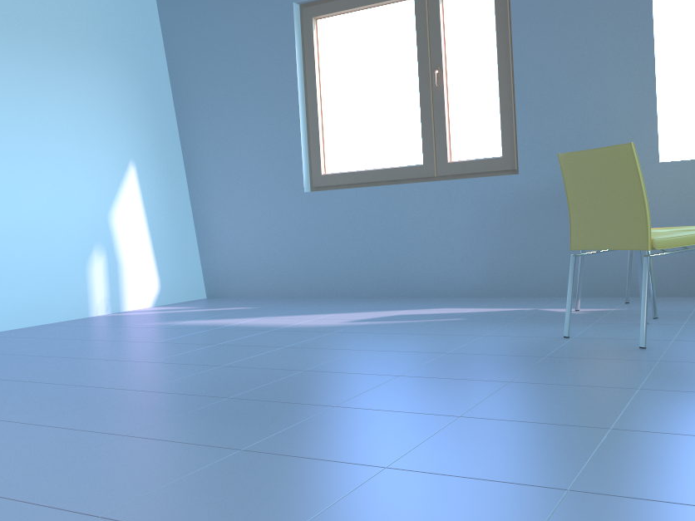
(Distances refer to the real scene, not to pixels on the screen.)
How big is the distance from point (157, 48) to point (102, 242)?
1613 millimetres

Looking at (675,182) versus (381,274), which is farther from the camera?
(381,274)

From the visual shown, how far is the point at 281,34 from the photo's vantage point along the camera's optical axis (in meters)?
4.96

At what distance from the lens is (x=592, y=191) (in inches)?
104

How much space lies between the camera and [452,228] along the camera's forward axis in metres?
4.43

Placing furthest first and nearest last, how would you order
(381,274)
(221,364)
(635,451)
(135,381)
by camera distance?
(381,274) → (221,364) → (135,381) → (635,451)

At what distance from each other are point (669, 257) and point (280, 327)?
2.06m

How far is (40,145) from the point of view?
14.5 ft

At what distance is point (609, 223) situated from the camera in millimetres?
2598

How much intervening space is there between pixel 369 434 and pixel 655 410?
68 centimetres

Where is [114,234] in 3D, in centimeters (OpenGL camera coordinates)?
(-150, 17, -480)

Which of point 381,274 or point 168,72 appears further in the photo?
point 168,72

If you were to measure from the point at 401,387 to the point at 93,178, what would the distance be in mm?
3272

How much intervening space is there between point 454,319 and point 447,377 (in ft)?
4.24

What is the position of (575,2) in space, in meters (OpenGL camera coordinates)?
(1.25, 1.41, -3.98)

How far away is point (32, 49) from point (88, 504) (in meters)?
3.86

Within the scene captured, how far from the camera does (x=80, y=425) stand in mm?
1927

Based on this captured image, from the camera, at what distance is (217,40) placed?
5230mm

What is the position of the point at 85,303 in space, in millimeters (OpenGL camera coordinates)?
(-1608, -265, -4573)

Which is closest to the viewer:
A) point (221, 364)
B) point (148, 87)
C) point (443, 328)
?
point (221, 364)

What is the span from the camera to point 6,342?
363 centimetres

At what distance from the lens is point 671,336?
267 centimetres

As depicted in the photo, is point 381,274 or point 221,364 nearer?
point 221,364
